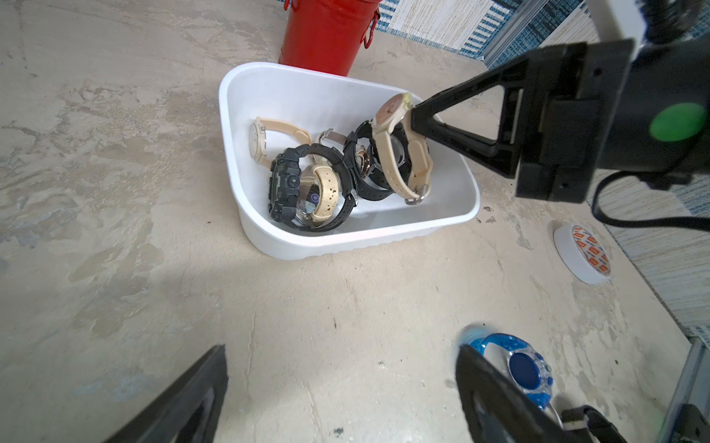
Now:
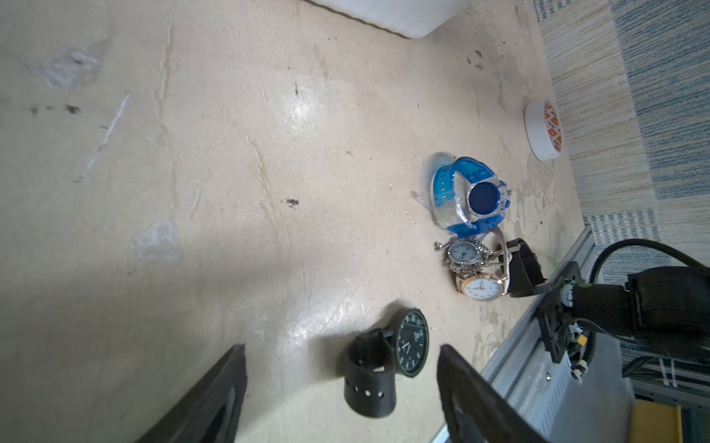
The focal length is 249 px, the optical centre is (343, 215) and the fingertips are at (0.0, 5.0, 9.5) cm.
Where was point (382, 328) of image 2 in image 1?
out of view
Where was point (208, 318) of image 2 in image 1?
out of view
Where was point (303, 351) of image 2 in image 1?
out of view
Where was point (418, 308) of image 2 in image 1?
out of view
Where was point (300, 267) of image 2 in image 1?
out of view
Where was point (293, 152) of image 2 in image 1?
[336, 381]
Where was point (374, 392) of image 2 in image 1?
out of view
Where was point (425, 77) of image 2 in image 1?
[439, 258]
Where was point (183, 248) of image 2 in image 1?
out of view
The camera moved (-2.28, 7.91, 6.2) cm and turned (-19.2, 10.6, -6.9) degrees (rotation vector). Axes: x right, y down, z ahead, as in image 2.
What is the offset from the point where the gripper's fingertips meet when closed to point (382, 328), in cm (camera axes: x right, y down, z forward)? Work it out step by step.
Same point in image 1: out of view, so can't triangulate
Depth ~ 15.6 cm
Right of the camera ~ 2.4 cm
Down from the camera ~ 6.7 cm
From the fingertips = (right, down, depth) - fingertips = (2.4, 6.7, 15.6) - (0.0, 5.0, 9.5) = (2.4, 1.7, 6.1) cm
Between the fingers? no
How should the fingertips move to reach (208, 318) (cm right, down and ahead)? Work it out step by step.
Same point in image 1: out of view, so can't triangulate
Depth ~ 10.7 cm
Right of the camera ~ -5.8 cm
Down from the camera ~ 4.2 cm
From the fingertips = (right, down, depth) - fingertips = (-5.8, 4.2, 10.7) - (0.0, 5.0, 9.5) = (-5.8, -0.8, 1.2) cm
Between the fingers? no
